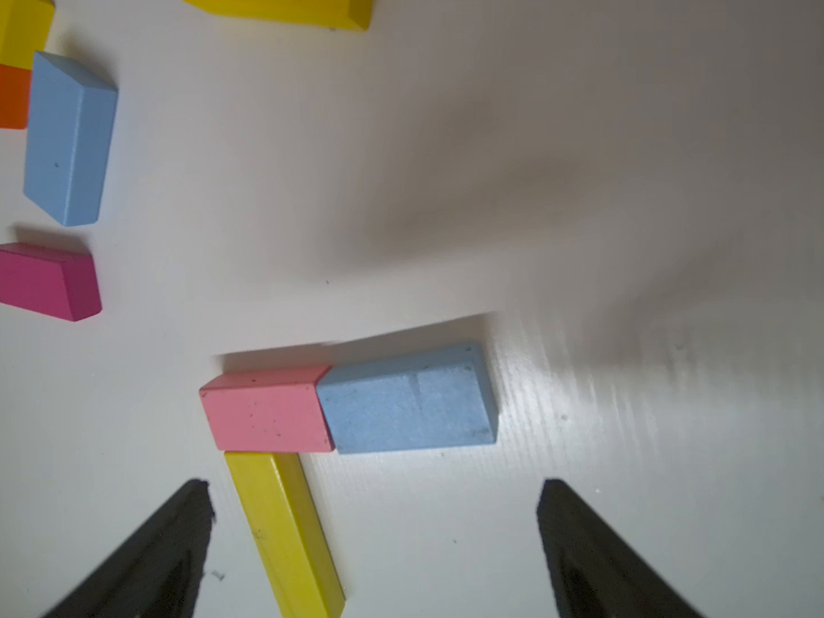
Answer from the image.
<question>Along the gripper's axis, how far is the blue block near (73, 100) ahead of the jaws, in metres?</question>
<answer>I'd say 0.101 m.</answer>
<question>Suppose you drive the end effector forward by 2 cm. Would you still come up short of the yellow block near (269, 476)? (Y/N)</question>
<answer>Y</answer>
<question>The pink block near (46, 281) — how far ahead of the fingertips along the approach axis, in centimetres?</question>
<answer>Around 10.0 cm forward.</answer>
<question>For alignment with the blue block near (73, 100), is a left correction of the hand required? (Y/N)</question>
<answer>Y</answer>
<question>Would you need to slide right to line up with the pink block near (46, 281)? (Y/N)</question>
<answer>N</answer>
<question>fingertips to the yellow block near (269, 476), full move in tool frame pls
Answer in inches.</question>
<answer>Move the gripper 1.7 in to the left, 2.0 in down and 2.0 in forward.</answer>
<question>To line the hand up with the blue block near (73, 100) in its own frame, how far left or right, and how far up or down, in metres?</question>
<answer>The alignment correction needed for the blue block near (73, 100) in the end effector's frame is 0.117 m to the left and 0.085 m up.</answer>
